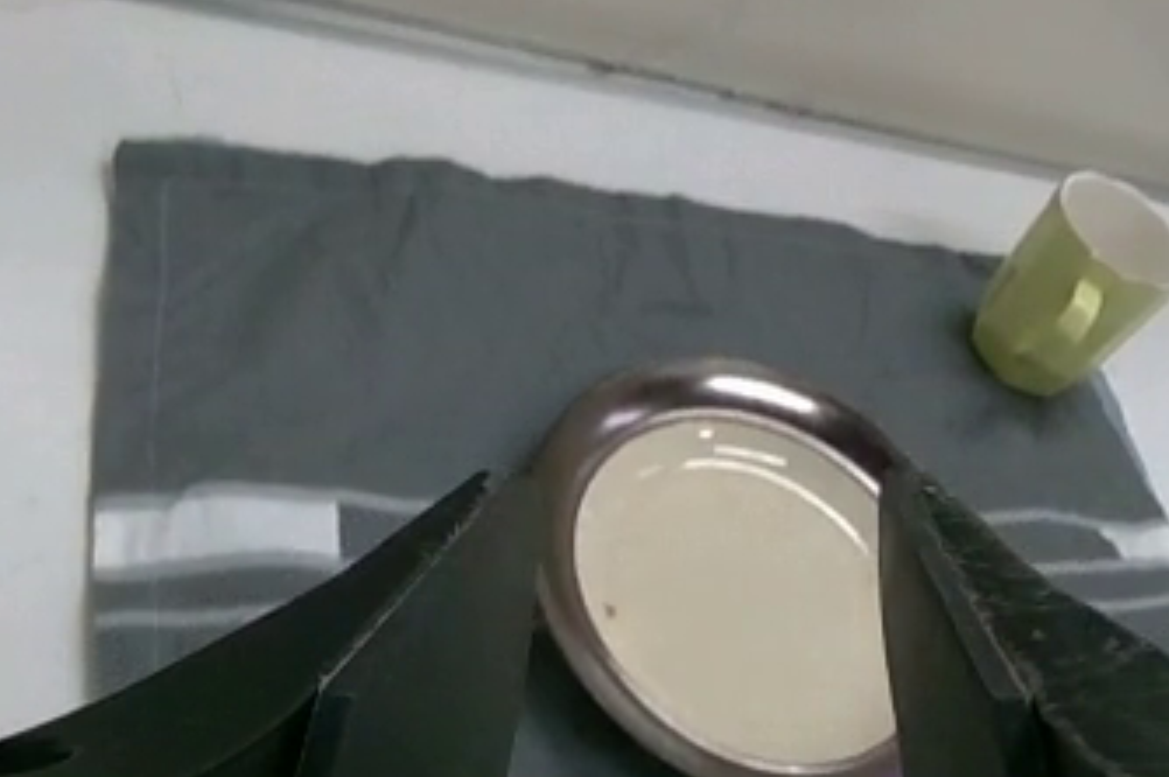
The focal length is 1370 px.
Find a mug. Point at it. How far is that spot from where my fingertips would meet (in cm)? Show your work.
Where the fingertips would meet: pixel (697, 495), depth ≈ 14.9 cm
Mug: pixel (1097, 264), depth ≈ 69.7 cm
Forward = object depth - fingertip depth = 69.7 - 14.9 = 54.8 cm
Right of the fingertips ≈ 18.2 cm
Down from the fingertips ≈ -5.8 cm
Total distance = √(forward² + right² + down²) = √(54.8² + 18.2² + (-5.8)²) = 58.0 cm
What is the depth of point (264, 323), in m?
0.577
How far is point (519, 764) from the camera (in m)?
0.504
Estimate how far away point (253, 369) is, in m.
0.561
